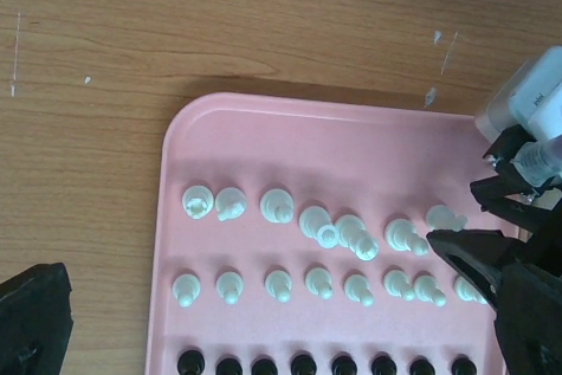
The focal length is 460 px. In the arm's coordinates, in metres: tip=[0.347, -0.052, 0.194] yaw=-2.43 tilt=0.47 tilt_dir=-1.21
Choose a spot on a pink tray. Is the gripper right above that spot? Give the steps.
Pink tray: at (381, 165)
Where the gripper would land: (233, 187)
Offset right in the image ≈ 0.091 m
Offset up in the image ≈ 0.012 m
Image right, in the arm's axes = (cos(yaw), sin(yaw)) = (cos(-2.43), sin(-2.43)) = (-0.757, -0.653)
Image up, in the arm's axes = (-sin(yaw), cos(yaw)) = (0.653, -0.757)
Move = offset right · image right + offset up · image up = 0.091 · (-0.757, -0.653) + 0.012 · (0.653, -0.757) = (-0.061, -0.069) m
Goal = tip + move = (0.347, -0.052) + (-0.061, -0.069) = (0.286, -0.121) m
Length of the move = √((-0.061)² + (-0.069)²) = 0.092 m
Lined up (within 0.02 m)? 0.092 ≥ 0.02, so no
